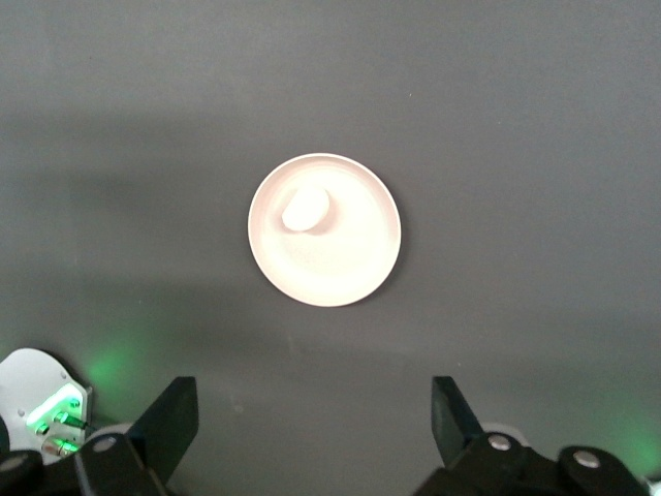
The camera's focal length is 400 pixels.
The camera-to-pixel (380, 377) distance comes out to 565 mm.
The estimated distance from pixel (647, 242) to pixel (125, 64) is 685 mm.
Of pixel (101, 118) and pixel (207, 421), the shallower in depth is pixel (101, 118).
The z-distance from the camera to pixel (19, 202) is 597 mm.
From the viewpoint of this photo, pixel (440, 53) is 453 mm away.
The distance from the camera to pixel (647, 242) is 466 mm.
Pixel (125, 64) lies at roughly 518 mm from the camera.
